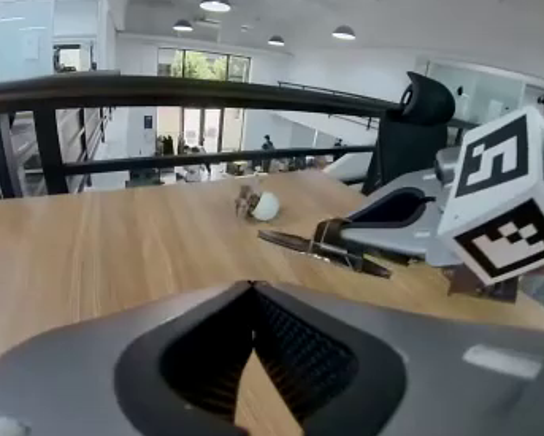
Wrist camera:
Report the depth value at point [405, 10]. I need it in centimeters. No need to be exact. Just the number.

401

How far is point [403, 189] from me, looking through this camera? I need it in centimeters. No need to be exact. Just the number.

22

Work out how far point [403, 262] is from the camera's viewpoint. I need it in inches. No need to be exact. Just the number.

8

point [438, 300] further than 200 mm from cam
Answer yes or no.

Yes.

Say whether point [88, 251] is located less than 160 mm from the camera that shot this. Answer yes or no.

No.

